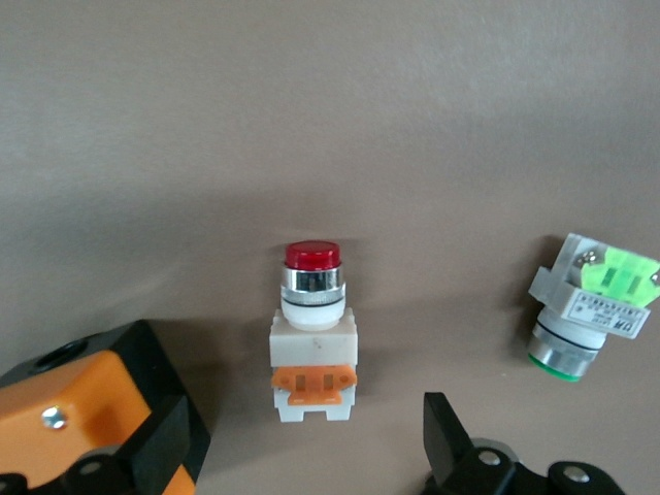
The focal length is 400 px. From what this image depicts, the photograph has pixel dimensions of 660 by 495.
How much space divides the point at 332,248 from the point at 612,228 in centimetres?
13.5

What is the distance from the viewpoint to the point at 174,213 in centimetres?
17.7

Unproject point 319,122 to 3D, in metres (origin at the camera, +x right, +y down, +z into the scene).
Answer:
(-0.006, -0.055, 0.170)

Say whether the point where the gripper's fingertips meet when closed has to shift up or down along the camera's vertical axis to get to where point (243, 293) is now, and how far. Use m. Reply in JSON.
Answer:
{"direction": "up", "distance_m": 0.043}

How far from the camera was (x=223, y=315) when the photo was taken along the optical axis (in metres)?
0.191

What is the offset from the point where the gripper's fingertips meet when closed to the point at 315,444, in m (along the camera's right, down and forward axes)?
(0.001, 0.041, 0.048)

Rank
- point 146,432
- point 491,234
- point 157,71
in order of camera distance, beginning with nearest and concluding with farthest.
point 146,432
point 157,71
point 491,234

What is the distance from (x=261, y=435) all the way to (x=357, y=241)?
0.115 metres

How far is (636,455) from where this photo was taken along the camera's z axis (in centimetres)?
22.4

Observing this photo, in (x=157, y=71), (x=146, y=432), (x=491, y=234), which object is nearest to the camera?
(x=146, y=432)

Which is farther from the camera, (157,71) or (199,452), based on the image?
(199,452)

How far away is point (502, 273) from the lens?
0.192 meters

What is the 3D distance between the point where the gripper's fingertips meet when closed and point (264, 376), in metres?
0.043

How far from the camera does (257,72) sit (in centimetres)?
16.4

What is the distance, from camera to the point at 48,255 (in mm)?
179

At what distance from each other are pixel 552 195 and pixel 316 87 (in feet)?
0.386

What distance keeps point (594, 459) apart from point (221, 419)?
0.208m

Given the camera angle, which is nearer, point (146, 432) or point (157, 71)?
point (146, 432)

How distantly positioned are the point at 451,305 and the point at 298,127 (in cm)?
11.0

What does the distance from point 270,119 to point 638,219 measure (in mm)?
178

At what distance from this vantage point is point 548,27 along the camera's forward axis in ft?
0.543

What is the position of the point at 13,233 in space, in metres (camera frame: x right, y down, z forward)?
(-0.142, -0.008, 0.176)

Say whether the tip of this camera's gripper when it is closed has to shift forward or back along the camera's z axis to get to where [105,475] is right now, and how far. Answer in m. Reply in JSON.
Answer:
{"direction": "back", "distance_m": 0.064}

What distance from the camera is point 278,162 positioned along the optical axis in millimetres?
174

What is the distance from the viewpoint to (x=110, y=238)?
0.178m

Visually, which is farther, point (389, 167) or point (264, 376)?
point (264, 376)

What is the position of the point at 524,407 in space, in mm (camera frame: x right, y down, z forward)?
(102, 83, 212)
